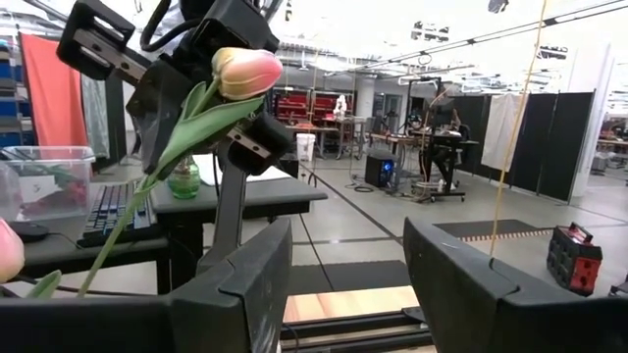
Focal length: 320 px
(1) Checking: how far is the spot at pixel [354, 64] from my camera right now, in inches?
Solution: About 225.8 in
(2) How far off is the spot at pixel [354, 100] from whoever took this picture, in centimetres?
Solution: About 594.6 cm
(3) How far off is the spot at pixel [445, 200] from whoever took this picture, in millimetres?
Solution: About 4894 mm
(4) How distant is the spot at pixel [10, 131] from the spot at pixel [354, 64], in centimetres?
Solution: About 490.5 cm
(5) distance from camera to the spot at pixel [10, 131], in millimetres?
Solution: About 3444 mm
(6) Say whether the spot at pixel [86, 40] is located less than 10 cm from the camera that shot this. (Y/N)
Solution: N
